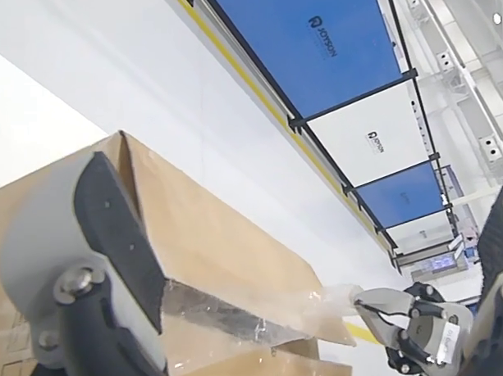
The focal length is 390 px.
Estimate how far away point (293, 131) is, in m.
3.628
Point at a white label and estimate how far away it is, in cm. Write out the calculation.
Pixel: (450, 333)
Edge pixels: (442, 363), (453, 324)
Apparent size = sqrt((453 - 442)**2 + (363 - 324)**2) = 41 px
Real size ~ 3.7 cm
Depth = focal length * real size / apparent size = 390 * 3.7 / 41 = 35.2 cm
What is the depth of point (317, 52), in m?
2.979
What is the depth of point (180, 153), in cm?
179.5
